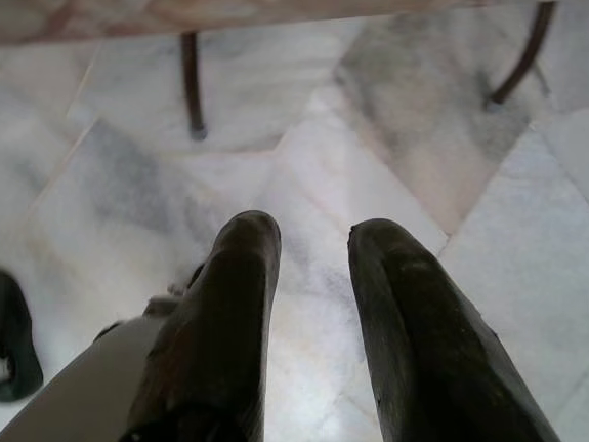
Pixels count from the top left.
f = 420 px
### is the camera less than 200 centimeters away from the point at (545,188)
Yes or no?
Yes

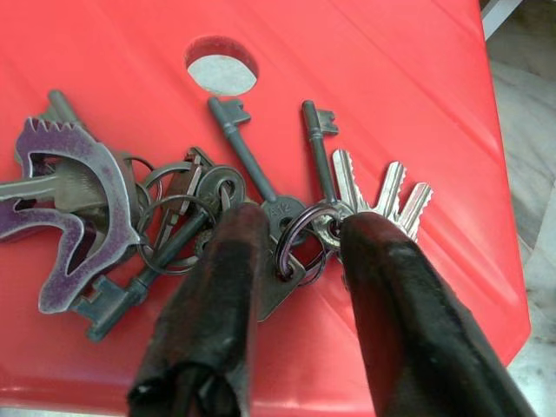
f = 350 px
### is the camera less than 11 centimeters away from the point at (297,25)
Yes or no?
No

